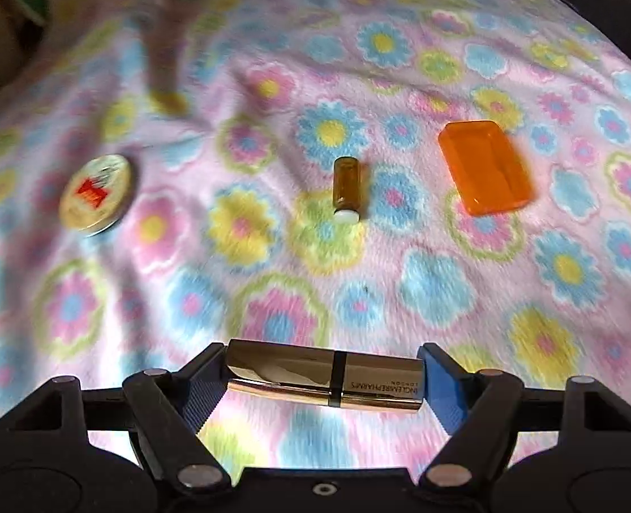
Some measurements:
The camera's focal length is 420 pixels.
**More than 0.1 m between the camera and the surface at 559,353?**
Yes.

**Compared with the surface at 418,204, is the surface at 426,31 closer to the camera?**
No.

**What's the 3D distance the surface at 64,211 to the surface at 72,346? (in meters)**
About 0.121 m.

